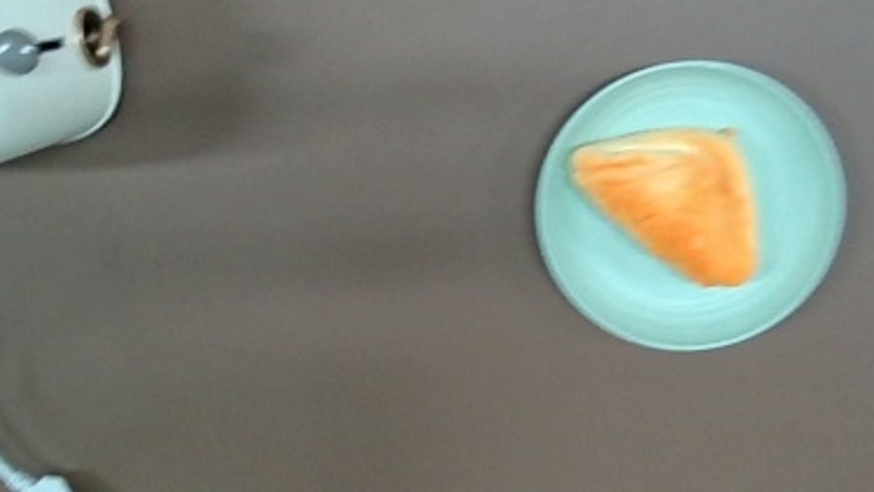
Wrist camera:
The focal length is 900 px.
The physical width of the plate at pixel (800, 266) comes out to 20.6 centimeters.
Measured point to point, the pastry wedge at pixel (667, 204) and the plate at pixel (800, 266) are 11.2 centimeters apart.
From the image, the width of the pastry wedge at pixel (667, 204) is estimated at 9.6 centimeters.
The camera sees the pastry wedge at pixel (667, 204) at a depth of 57.2 centimeters.
